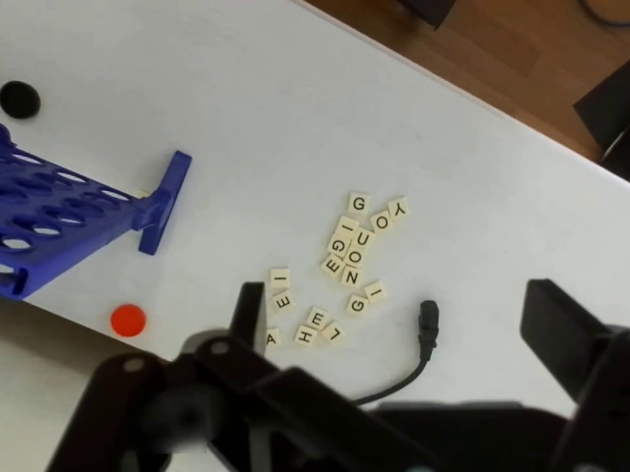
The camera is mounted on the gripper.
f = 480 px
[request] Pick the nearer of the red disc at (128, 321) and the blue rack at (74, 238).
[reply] The blue rack.
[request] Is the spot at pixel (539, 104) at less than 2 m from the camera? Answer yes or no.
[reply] Yes.
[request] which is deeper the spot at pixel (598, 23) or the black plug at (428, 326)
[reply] The spot at pixel (598, 23).
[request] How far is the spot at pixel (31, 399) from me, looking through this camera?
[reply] 0.467 m.
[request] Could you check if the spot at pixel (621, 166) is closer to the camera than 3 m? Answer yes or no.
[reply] Yes.
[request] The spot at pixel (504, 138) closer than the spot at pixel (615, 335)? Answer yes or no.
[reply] No.
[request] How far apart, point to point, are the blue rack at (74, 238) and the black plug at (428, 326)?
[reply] 0.327 m.
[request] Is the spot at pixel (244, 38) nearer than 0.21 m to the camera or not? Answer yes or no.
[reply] No.
